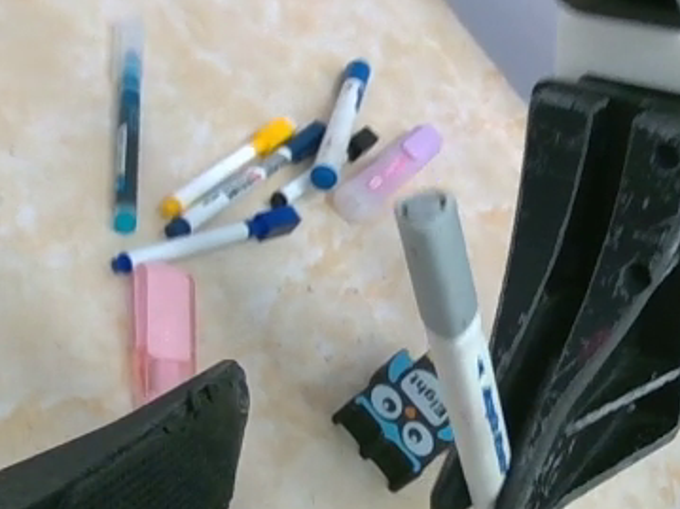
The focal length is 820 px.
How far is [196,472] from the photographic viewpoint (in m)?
0.126

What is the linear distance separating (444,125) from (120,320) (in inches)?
12.34

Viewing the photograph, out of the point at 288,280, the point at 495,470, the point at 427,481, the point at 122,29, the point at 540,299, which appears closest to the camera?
the point at 495,470

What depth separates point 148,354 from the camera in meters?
0.353

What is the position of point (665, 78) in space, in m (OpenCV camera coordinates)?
(0.091, -0.050, 0.219)

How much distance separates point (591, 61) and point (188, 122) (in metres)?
0.278

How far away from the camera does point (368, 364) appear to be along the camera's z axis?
430 mm

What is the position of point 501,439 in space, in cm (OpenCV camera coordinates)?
(4.0, 4.6, 19.8)

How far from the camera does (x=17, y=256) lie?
14.37 inches

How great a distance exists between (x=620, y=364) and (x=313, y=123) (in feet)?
1.030

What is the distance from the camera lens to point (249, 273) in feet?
1.389

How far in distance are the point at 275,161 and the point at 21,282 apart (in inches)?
6.16

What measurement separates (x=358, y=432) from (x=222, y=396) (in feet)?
0.865

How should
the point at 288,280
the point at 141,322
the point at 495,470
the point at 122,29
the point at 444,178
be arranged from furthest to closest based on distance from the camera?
the point at 444,178 → the point at 122,29 → the point at 288,280 → the point at 141,322 → the point at 495,470

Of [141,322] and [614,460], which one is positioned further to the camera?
[141,322]

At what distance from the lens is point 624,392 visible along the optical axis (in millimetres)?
222

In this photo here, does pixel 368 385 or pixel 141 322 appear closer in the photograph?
pixel 141 322

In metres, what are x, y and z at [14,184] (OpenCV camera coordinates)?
(-0.137, -0.030, 0.383)

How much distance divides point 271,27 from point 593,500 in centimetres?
36.4

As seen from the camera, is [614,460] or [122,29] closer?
[614,460]

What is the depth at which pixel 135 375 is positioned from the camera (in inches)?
14.11

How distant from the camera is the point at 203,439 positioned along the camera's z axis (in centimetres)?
12.8

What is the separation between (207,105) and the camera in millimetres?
480
